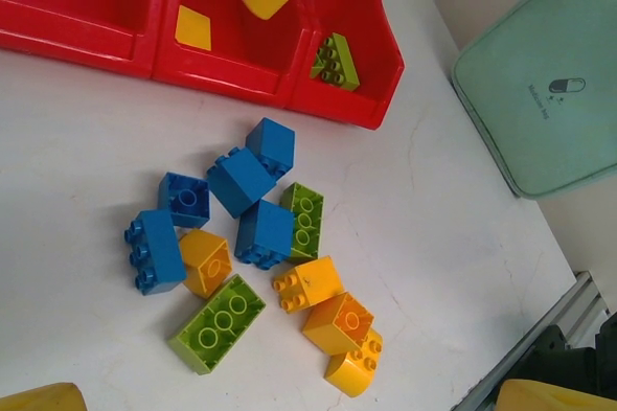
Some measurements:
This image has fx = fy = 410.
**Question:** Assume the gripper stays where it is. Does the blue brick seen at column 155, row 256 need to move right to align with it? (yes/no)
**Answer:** Yes.

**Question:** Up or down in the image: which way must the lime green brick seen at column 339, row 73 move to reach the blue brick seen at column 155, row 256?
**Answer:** Down.

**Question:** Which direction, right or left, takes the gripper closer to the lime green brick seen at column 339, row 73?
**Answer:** Right.

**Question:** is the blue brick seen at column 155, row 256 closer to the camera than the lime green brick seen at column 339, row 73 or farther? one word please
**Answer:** Closer.

